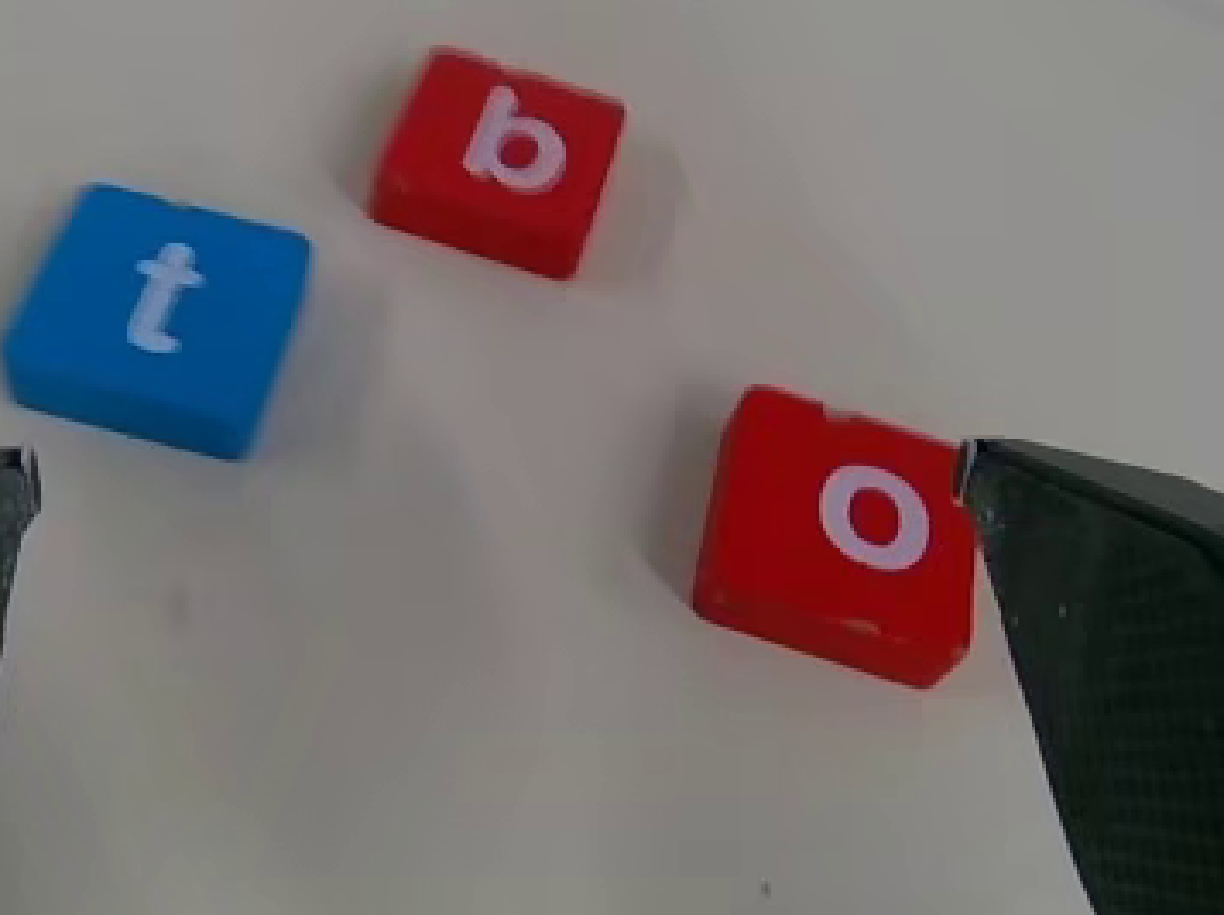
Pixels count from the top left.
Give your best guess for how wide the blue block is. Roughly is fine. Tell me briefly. Looks like 3 centimeters.
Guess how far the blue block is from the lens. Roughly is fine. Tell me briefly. Depth: 17 centimeters.
